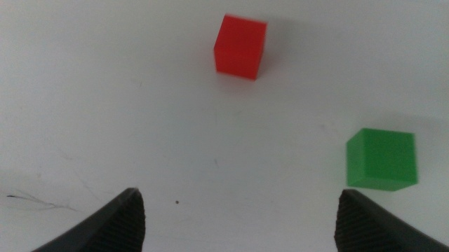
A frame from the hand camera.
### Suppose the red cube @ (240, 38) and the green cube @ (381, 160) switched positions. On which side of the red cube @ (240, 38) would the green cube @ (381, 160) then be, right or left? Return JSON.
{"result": "left"}

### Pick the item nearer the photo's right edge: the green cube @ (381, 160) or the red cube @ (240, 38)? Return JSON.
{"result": "the green cube"}

